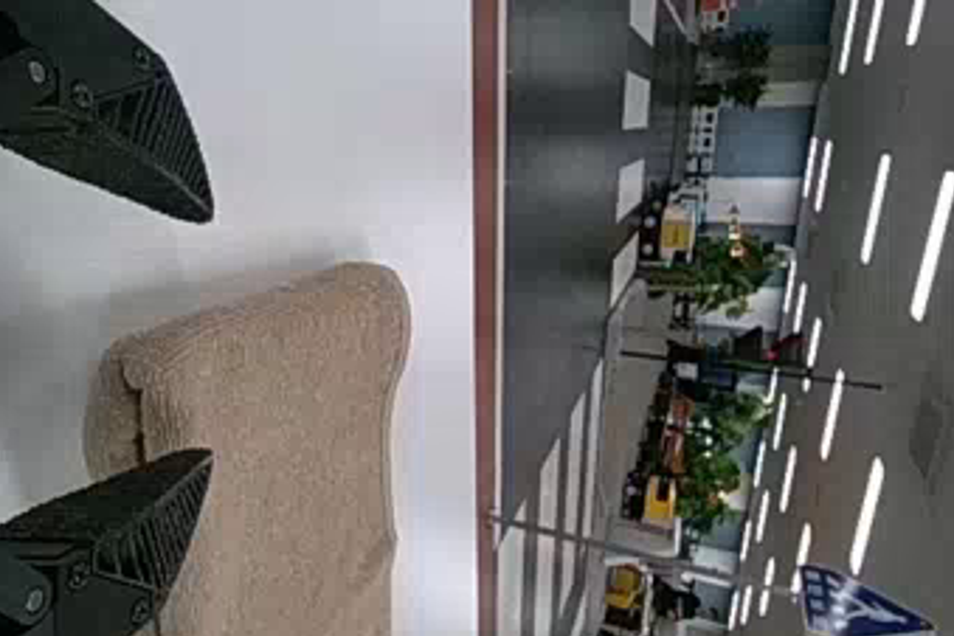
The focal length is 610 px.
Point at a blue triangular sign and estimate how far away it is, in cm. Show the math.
Location: (856, 620)
Edges: (803, 607), (907, 607)
Size in the image = 907 - 803 = 104 px
Real size: about 43.3 cm
Depth = focal length * real size / size in the image = 610 * 43.3 / 104 = 254.0 cm
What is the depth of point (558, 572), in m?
5.58
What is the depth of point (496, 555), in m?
3.64
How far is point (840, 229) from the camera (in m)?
8.94
